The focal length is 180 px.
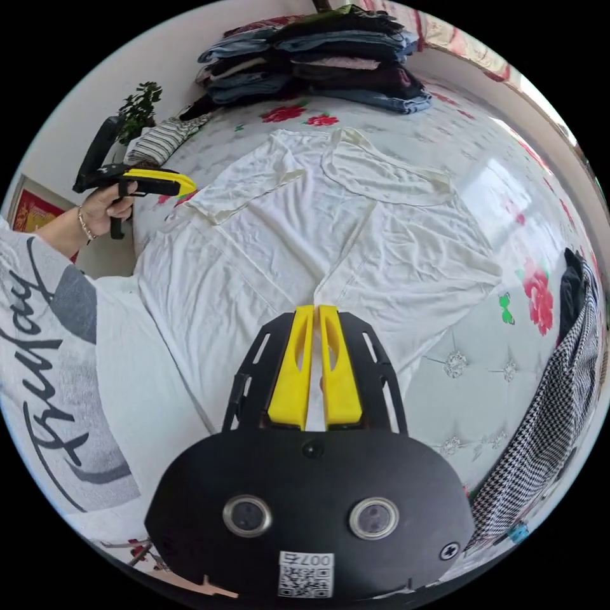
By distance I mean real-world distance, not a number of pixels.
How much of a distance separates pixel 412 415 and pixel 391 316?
0.359 ft

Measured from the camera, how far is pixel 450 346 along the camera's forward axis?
0.152 metres

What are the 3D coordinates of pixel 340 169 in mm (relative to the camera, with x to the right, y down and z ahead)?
(49, -204, 208)

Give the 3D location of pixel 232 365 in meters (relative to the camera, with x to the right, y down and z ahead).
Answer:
(-0.083, 0.061, 0.187)

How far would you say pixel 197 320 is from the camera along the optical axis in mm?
204

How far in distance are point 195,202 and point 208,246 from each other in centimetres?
10.8

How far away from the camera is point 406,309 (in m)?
0.167

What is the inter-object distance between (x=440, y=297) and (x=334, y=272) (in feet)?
0.394

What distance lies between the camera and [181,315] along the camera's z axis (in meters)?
0.211

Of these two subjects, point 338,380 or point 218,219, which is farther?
point 218,219

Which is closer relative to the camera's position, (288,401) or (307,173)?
(288,401)

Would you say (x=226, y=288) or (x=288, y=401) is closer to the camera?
(x=288, y=401)

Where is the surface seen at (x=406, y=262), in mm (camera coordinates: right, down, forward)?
(108, -52, 172)

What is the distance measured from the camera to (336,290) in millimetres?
179

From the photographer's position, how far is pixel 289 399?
0.210ft

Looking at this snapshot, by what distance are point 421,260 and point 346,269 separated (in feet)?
0.287

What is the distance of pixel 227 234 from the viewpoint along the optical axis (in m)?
0.220

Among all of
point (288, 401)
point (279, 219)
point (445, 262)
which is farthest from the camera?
point (279, 219)

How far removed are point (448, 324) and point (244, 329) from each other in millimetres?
225

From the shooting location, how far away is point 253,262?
20.4 centimetres

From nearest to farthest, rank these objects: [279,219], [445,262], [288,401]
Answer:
[288,401]
[445,262]
[279,219]

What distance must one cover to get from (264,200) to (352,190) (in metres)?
0.120

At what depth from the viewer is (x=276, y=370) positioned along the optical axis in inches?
2.94
